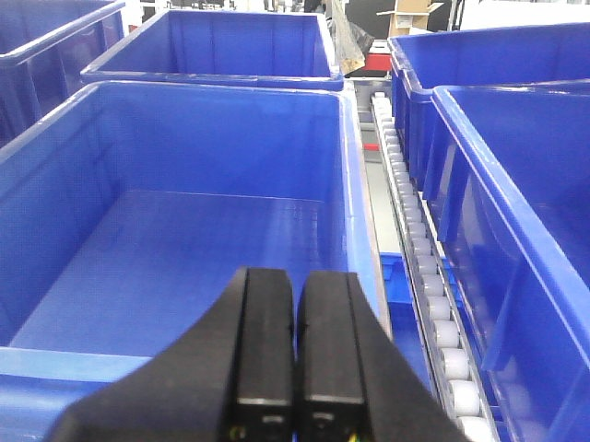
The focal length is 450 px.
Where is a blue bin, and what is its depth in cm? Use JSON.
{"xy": [185, 46], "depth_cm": 100.1}
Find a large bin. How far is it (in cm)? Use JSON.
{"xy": [507, 186], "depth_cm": 37.3}
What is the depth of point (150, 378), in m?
0.071
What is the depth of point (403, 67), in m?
0.720
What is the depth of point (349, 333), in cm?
9.4
